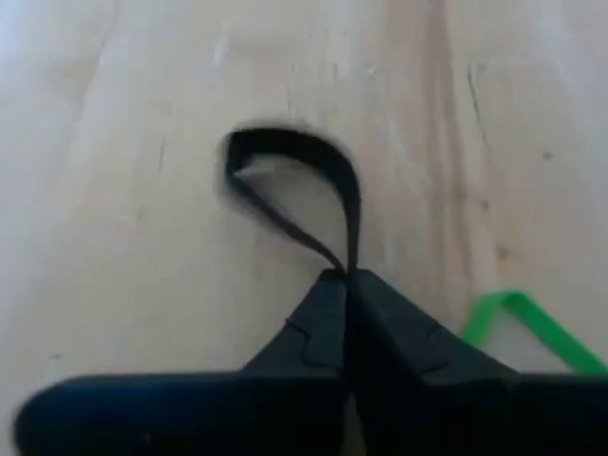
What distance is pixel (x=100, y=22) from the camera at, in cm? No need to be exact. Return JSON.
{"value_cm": 15}

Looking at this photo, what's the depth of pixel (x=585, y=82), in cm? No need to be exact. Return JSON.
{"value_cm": 15}

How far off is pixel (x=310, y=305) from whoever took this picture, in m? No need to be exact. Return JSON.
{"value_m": 0.08}

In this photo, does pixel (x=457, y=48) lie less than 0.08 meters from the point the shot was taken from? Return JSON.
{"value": false}

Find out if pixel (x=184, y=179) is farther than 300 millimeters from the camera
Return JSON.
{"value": false}

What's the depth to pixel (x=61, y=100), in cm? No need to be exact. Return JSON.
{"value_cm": 14}

